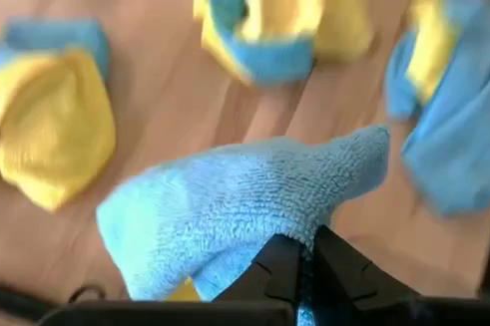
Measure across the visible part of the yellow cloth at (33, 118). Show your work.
Real span ≈ 14.2 cm
Edge pixels: (33, 54), (33, 201)
Span in pixels = 201 − 54 = 147 px
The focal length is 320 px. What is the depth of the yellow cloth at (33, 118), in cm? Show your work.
Depth = focal length × real span ÷ span in pixels = 320 × 14.2 ÷ 147 = 30.9 cm
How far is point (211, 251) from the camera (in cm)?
11.2
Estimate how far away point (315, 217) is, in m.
0.101
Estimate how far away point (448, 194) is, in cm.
40.4
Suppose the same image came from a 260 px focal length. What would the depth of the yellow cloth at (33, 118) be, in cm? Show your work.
Depth = focal length × real span ÷ span in pixels = 260 × 14.2 ÷ 147 = 25.1 cm
